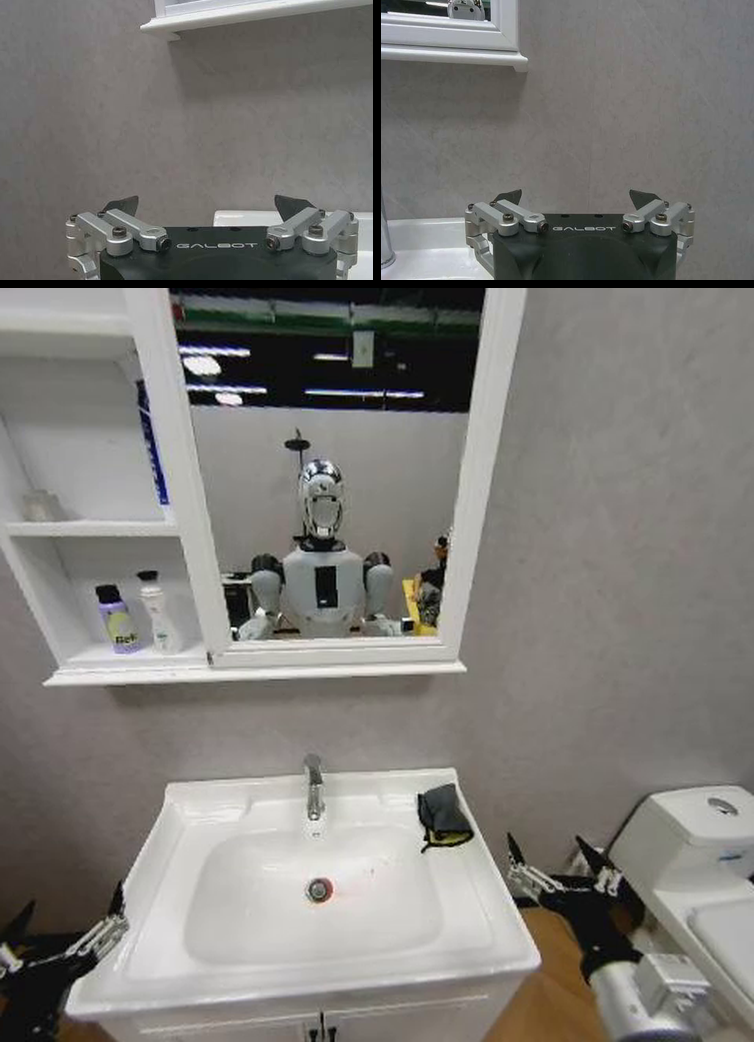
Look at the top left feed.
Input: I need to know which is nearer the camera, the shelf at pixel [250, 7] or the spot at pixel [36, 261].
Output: shelf at pixel [250, 7]
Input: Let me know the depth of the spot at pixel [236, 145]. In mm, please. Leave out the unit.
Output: 599
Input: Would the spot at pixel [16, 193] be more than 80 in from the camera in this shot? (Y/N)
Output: N
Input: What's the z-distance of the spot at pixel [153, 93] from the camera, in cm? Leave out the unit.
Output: 62.6
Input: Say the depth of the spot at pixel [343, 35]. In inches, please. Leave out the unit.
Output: 19.9
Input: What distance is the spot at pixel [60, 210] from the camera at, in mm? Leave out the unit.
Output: 757
